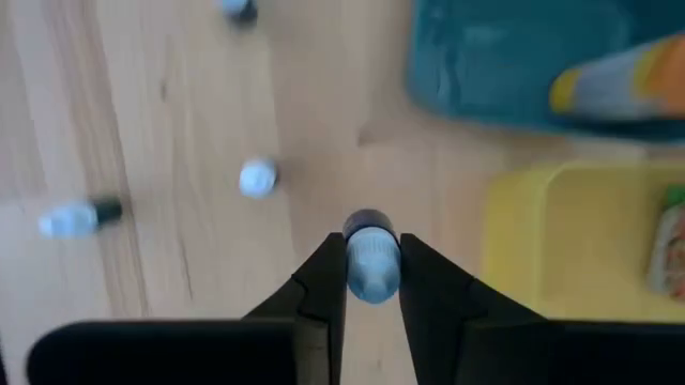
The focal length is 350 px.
Is the teal tray at 493,47 neither right of the centre nor in the exact middle of the photo?
No
Suppose the image were accidentally flipped top-to-bottom. On which side of centre would the teal tray at 493,47 then be, left or right?
Right
